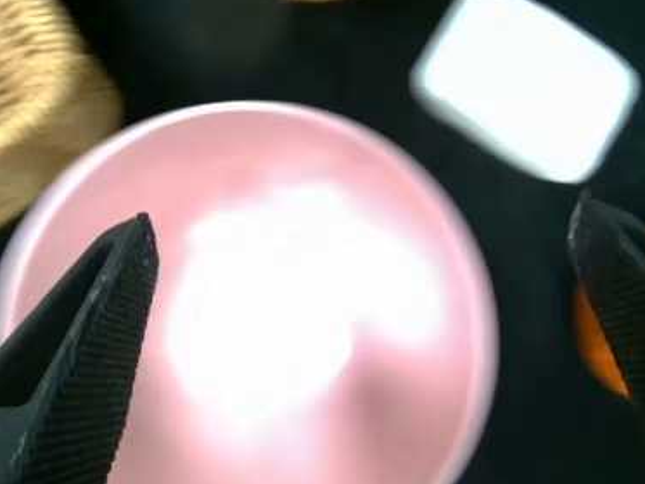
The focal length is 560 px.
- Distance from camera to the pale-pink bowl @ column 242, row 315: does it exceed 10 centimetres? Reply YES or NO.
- YES
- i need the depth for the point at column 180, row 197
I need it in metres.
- 0.201 metres
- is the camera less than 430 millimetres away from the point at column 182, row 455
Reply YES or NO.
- YES
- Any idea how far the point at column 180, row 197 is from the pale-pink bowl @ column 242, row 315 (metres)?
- 0.054 metres
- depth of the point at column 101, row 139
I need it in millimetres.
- 227 millimetres
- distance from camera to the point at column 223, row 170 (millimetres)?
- 196 millimetres
